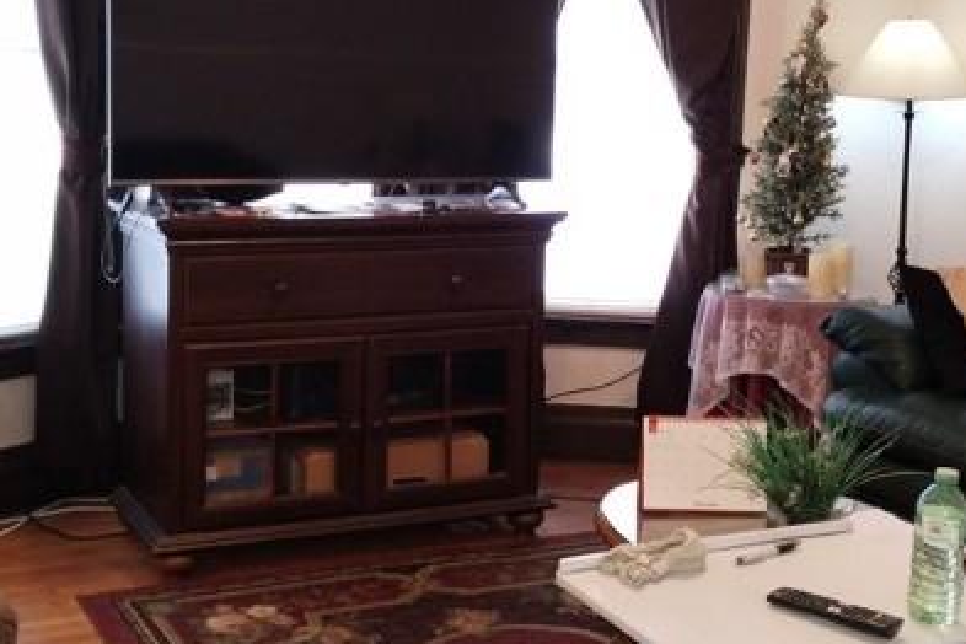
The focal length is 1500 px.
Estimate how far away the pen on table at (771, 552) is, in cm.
232.7
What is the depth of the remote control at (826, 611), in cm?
204.7
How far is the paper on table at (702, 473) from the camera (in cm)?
300.6
